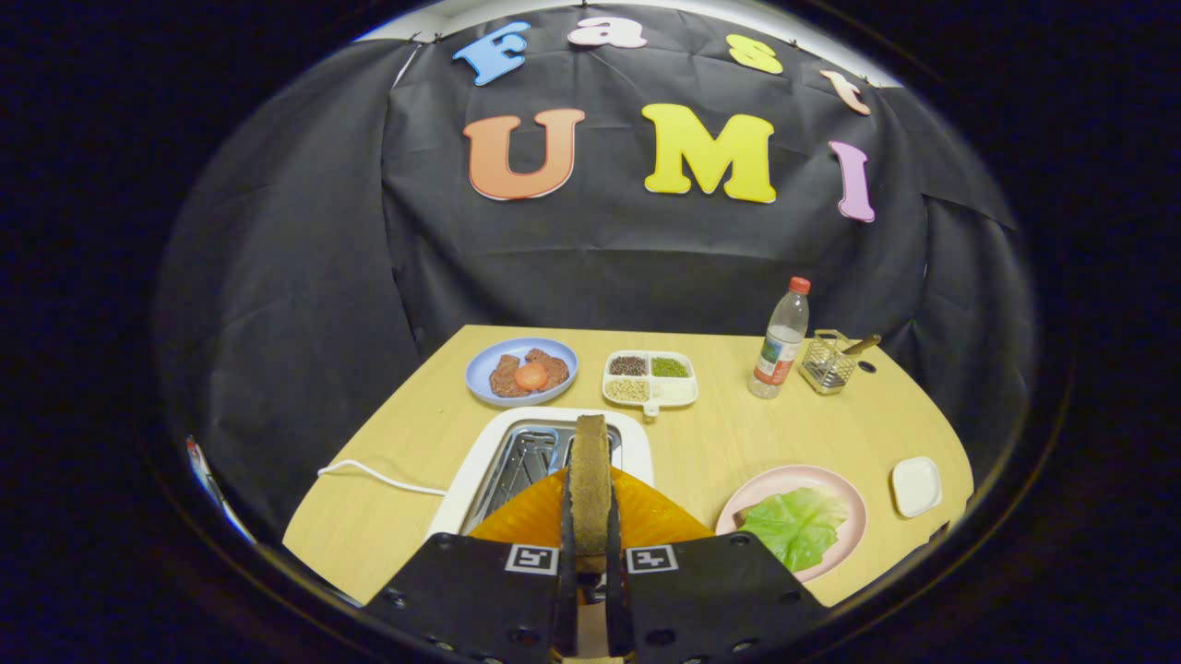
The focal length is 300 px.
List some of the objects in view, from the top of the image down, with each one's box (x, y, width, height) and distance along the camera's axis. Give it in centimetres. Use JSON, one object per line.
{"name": "yellow letter M", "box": [642, 104, 134, 99], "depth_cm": 54.1}
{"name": "plastic bottle", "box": [748, 277, 62, 121], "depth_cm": 39.7}
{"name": "metal wire basket", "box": [799, 329, 62, 66], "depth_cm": 44.2}
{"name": "blue plate", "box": [466, 338, 113, 70], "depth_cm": 50.8}
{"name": "brown meat patty", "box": [526, 349, 43, 43], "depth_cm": 51.8}
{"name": "white divided tray", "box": [602, 350, 96, 67], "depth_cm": 46.8}
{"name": "brown meat patty", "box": [489, 354, 40, 43], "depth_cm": 47.6}
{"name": "tomato slice", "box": [514, 362, 34, 29], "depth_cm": 48.4}

